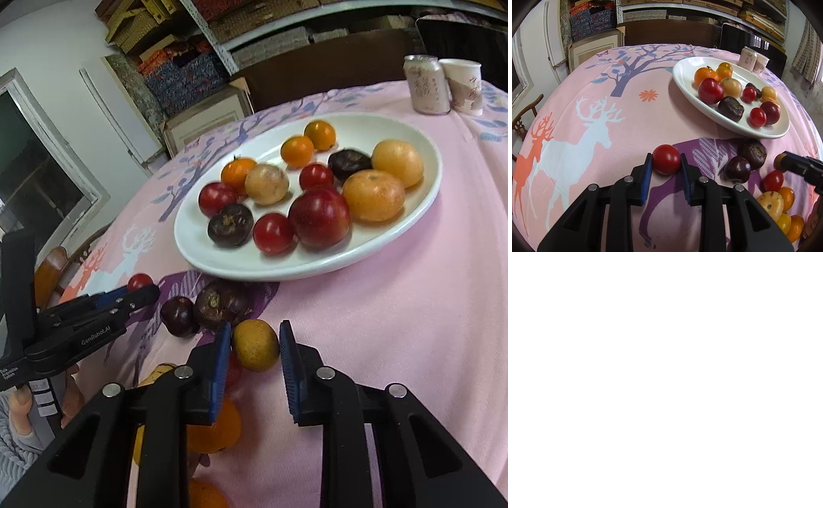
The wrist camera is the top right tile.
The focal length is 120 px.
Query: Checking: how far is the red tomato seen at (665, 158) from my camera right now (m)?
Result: 0.106
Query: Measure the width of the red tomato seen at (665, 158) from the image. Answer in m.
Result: 0.026
